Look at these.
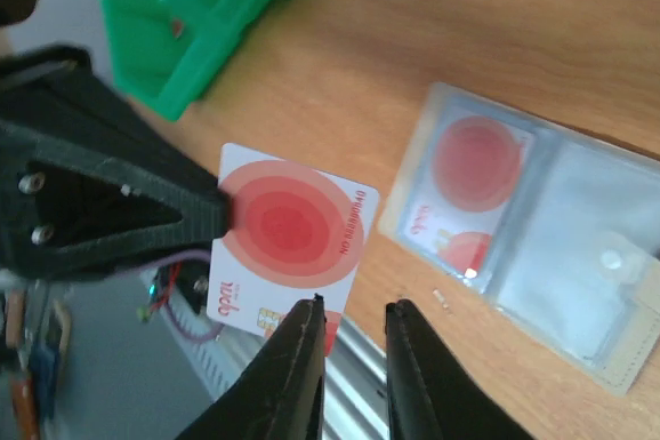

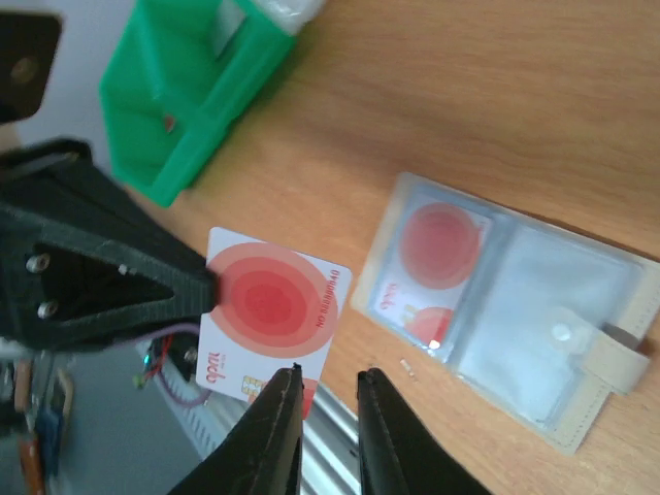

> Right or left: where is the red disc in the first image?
Right.
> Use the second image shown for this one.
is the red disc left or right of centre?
Right.
